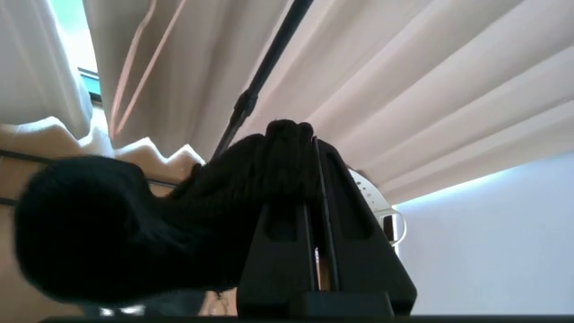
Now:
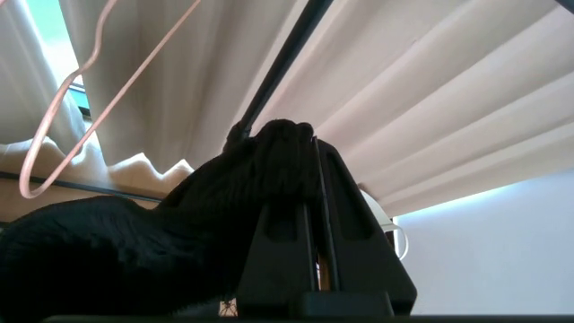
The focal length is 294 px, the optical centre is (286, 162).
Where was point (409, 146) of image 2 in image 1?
[408, 129]
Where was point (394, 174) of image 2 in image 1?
[393, 159]
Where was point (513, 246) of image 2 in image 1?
[509, 228]
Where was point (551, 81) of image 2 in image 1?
[543, 58]
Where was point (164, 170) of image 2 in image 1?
[169, 154]
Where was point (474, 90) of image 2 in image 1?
[470, 68]
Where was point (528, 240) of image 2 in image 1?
[524, 222]
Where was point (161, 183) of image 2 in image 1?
[166, 167]
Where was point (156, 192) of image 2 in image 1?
[160, 175]
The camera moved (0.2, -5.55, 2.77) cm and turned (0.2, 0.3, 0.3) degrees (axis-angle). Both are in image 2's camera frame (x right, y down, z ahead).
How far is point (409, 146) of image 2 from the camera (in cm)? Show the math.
In image 1: (408, 129)
Lens distortion: small
Corrected for the turn = (408, 129) rotated by (-0.2, -0.3, -0.3) degrees = (406, 129)
Disparity in y = 129 − 146 = -17 px
Pixels from centre = 129 − 162 = -33 px
Depth = (focal length × move down − pixels from centre × move ahead) / disparity = (294 × (-5.55) − (-33) × 2.77) / (-17) = (-1631.7 − (-91.41)) / (-17) = -1540.29 / (-17) = 90.6 cm
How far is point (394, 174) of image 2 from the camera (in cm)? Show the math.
In image 1: (393, 159)
Lens distortion: small
Corrected for the turn = (393, 159) rotated by (-0.2, -0.3, -0.3) degrees = (391, 159)
Disparity in y = 159 − 174 = -15 px
Pixels from centre = 159 − 162 = -3 px
Depth = (focal length × move down − pixels from centre × move ahead) / disparity = (294 × (-5.55) − (-3) × 2.77) / (-15) = (-1631.7 − (-8.31)) / (-15) = -1623.39 / (-15) = 108.2 cm
